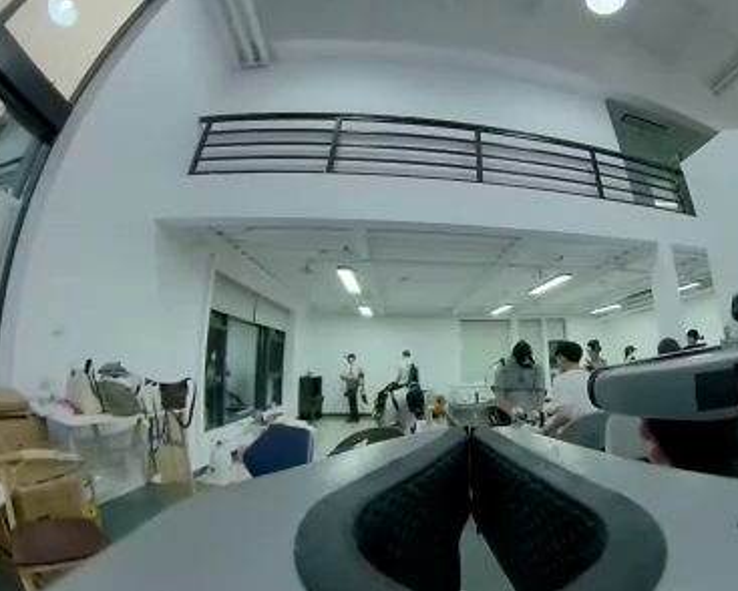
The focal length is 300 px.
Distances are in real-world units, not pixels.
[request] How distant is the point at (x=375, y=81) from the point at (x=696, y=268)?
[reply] 6.81 meters
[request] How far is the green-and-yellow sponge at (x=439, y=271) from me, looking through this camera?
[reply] Green-and-yellow sponge not found
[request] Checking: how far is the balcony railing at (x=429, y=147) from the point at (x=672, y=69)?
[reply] 5.80 meters
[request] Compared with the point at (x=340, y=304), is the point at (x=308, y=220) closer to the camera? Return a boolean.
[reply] True
